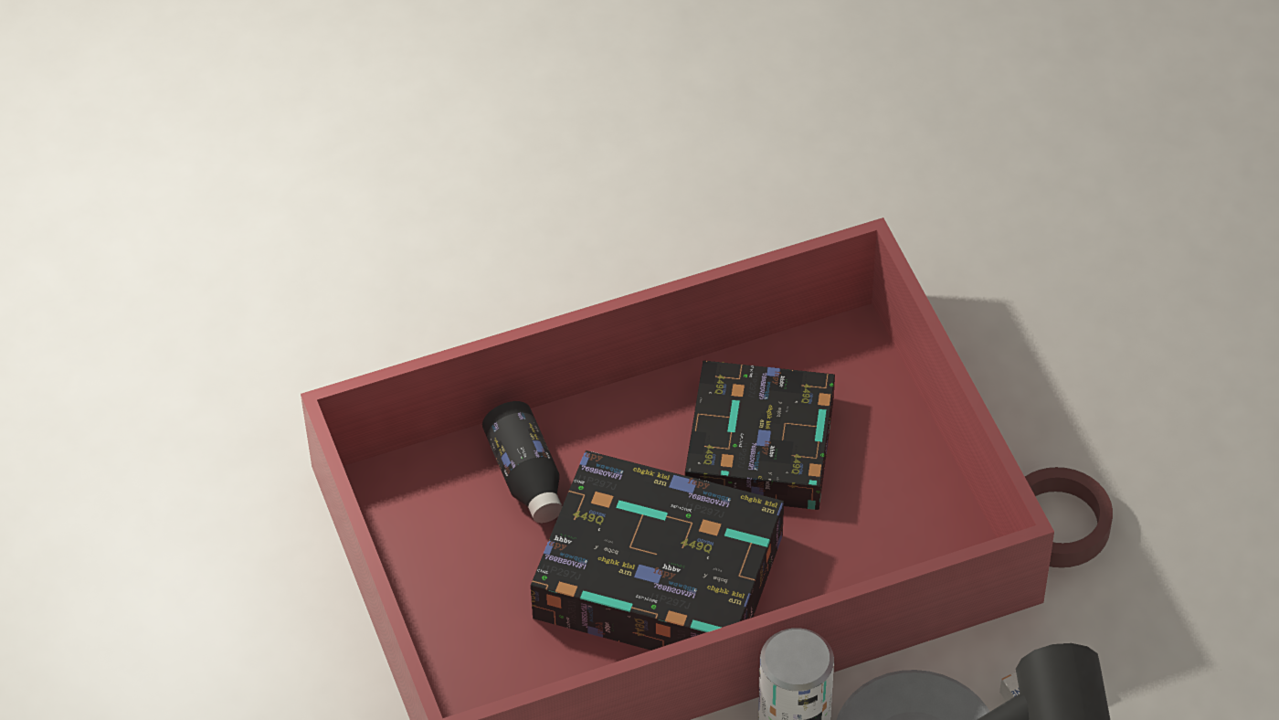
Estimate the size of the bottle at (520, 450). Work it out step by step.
True size ≈ 12.8 cm
Edge pixels: (500, 404), (551, 520)
Size in pixels = √((551 - 500)² + (520 - 404)²) = 127 px
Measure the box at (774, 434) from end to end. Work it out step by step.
True size ≈ 13.1 cm
Edge pixels: (693, 424), (827, 442)
Size in pixels = √((827 - 693)² + (442 - 424)²) = 135 px
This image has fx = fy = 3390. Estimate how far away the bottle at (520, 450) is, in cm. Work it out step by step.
Depth = focal length × true size / size in pixels = 3390 × 12.8 / 127 = 341.7 cm
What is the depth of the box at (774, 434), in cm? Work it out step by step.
Depth = focal length × true size / size in pixels = 3390 × 13.1 / 135 = 329.0 cm
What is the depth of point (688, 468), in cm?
324.5
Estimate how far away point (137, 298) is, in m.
3.44
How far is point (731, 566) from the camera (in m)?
3.15
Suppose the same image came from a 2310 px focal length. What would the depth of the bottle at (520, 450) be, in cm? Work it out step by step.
Depth = focal length × true size / size in pixels = 2310 × 12.8 / 127 = 232.8 cm
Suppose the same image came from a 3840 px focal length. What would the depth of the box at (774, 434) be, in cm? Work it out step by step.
Depth = focal length × true size / size in pixels = 3840 × 13.1 / 135 = 372.6 cm
